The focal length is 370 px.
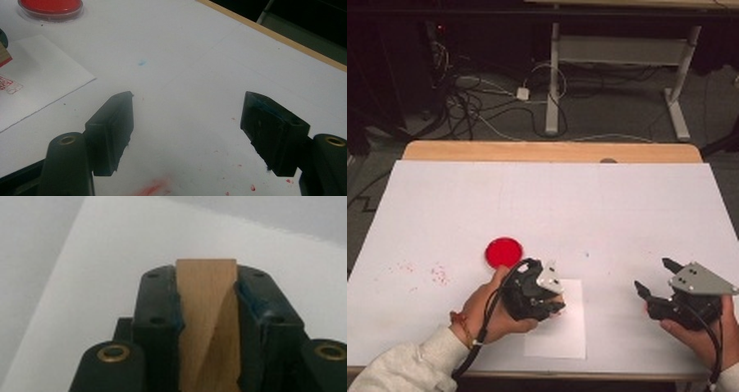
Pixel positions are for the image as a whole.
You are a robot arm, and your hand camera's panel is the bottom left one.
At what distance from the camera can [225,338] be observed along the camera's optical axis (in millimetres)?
99

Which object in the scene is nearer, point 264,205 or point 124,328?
point 124,328

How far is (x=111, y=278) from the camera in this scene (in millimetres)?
142

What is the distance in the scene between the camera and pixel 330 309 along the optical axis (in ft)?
0.437

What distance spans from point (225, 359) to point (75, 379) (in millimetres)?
45

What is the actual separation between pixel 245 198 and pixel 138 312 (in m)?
0.084

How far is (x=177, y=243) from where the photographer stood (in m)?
0.145

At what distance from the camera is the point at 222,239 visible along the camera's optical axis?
0.144m

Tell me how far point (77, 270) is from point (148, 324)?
7.2 cm

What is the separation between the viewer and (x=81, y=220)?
0.151 metres

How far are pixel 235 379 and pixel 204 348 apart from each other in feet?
0.039

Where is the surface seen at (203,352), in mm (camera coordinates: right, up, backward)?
(8, -16, -99)

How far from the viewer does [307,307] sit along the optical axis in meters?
0.134

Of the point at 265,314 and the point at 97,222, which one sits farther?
the point at 97,222

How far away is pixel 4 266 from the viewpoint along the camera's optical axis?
14.6 centimetres

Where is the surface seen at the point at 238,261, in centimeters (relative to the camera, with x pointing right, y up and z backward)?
(2.5, 1.2, -14.1)

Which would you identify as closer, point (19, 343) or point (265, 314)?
point (265, 314)

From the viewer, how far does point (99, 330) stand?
0.136 meters

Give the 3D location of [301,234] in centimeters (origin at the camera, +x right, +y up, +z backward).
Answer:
(5.0, 2.3, -14.3)
